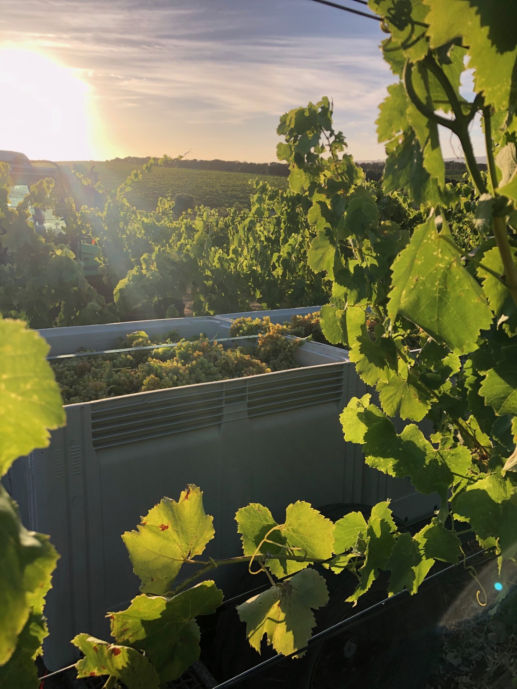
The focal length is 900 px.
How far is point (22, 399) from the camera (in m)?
0.999
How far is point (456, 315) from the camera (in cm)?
117.2
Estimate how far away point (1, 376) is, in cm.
99.8
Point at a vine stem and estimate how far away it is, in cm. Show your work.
Position in the image: (232, 561)
Opposite edges: (166, 594), (326, 560)
Size in the image = sqrt((326 - 166)^2 + (594 - 560)^2) = 164 px
Real size: about 24.5 cm
Depth = focal length * real size / size in the image = 900 * 24.5 / 164 = 134.5 cm
